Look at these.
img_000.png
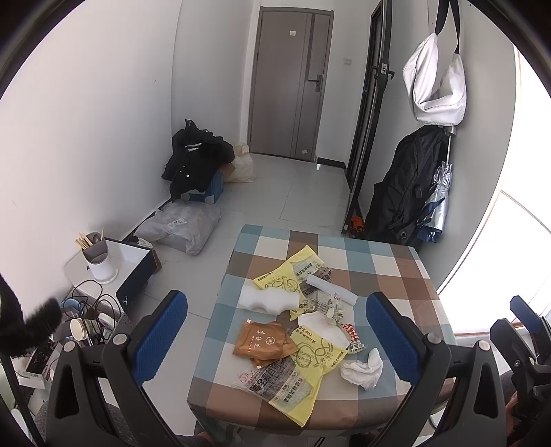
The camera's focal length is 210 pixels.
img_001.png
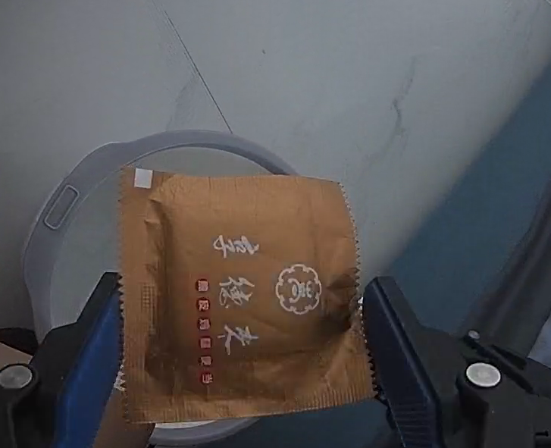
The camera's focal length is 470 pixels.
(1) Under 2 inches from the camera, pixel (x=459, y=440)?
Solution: Nope
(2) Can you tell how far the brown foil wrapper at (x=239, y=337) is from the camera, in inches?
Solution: 4.4 inches
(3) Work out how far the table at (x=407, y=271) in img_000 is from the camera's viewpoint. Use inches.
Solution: 16.1 inches
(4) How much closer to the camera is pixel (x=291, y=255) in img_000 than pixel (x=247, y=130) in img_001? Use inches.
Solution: 4.1 inches
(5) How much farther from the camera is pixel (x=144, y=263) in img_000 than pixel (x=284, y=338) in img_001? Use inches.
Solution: 21.6 inches
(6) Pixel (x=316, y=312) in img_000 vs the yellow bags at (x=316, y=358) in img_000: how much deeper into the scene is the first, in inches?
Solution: 2.9 inches
